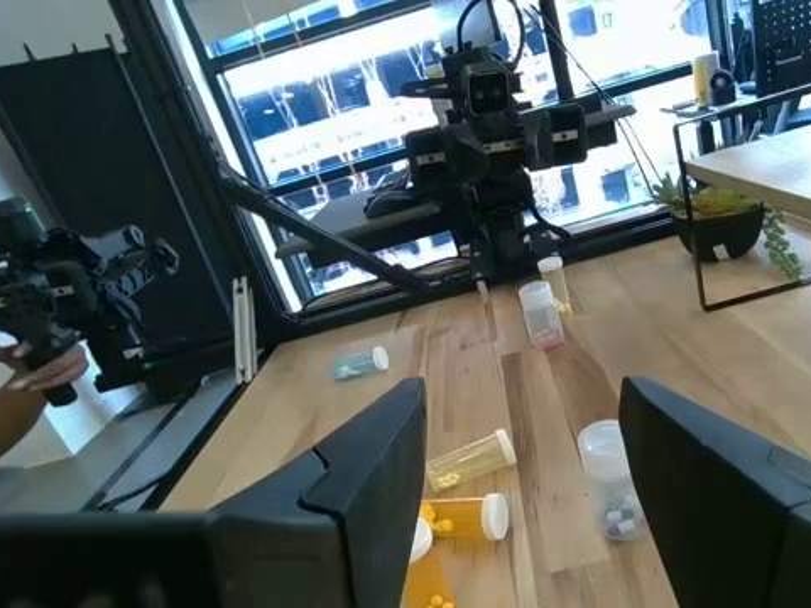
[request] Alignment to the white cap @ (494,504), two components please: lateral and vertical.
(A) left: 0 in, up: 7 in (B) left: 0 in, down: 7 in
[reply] (B)
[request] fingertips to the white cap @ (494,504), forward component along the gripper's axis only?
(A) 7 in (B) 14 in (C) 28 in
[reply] (A)
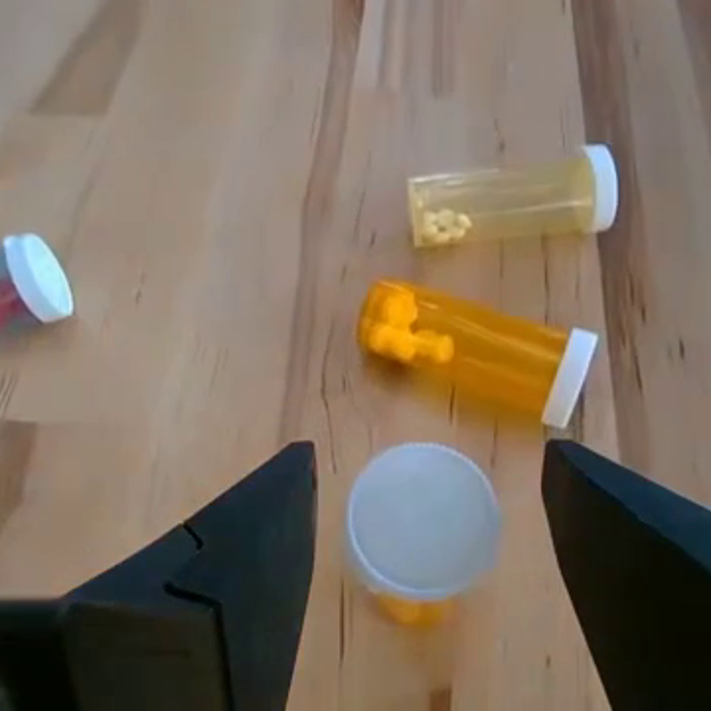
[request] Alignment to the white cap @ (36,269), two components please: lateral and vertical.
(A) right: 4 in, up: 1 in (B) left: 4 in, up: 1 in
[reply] (B)
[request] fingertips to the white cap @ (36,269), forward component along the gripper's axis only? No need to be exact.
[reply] 3 in
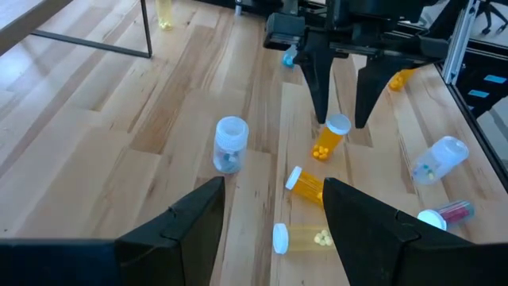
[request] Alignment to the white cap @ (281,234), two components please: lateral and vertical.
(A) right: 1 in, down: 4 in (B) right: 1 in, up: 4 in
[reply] (A)
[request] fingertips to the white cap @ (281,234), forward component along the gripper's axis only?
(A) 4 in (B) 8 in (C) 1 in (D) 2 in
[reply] (A)
